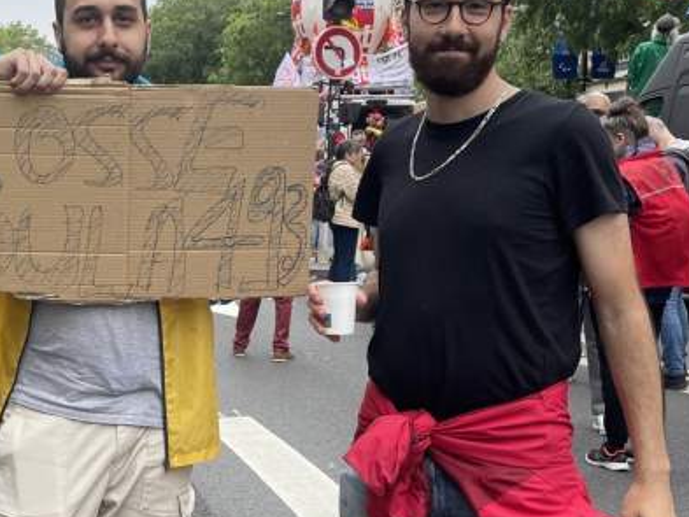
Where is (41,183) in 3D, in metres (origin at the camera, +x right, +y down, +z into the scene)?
(-0.61, -0.15, 2.73)

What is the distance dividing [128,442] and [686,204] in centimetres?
552

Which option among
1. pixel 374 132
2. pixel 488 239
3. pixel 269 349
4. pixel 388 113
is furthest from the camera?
pixel 388 113

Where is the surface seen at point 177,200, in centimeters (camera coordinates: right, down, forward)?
(-34, -12, 280)

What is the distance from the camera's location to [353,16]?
1319 cm

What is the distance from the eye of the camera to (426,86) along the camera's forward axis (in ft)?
8.80

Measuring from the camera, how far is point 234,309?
1366cm

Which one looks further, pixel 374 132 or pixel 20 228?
pixel 374 132

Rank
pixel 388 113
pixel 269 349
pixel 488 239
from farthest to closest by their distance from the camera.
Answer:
pixel 388 113 → pixel 269 349 → pixel 488 239

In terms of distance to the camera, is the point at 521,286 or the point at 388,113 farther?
the point at 388,113

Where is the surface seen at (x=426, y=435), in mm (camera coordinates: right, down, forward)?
(155, 337, 2641)

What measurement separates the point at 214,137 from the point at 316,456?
15.6 feet

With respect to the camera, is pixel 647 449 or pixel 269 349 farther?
pixel 269 349

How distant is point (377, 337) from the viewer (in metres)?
2.81

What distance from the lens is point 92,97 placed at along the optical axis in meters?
2.71

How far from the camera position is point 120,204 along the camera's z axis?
9.06 ft

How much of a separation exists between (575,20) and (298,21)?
15.3 metres

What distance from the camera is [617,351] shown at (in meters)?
2.67

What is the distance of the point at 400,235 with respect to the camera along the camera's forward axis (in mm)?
2723

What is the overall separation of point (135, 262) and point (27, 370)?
1.09ft

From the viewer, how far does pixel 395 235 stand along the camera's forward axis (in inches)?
108

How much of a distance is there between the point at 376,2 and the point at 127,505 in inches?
483

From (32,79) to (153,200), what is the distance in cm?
35
